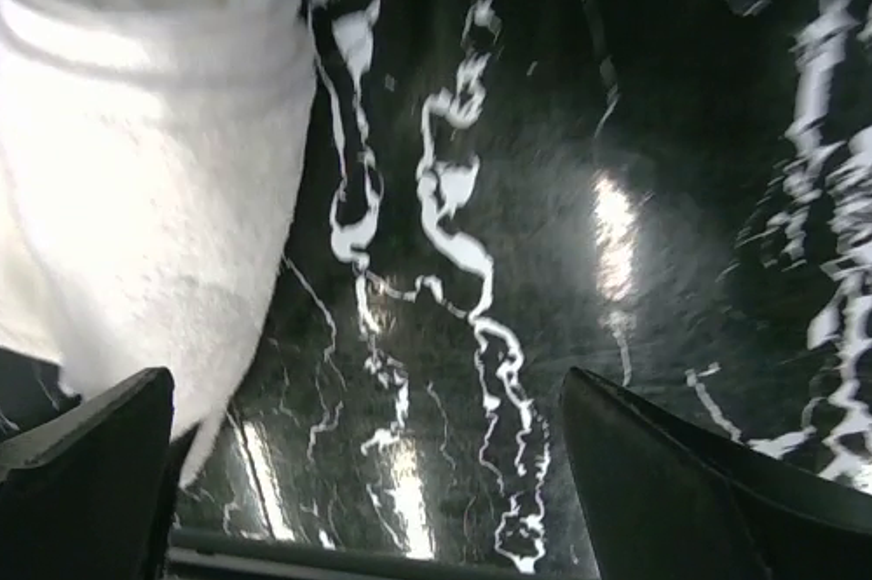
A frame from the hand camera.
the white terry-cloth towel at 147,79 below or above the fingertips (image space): Above.
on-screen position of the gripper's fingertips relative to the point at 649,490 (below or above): Above.
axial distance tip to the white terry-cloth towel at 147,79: 3 inches.
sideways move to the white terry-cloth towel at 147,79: Left by 2 inches.
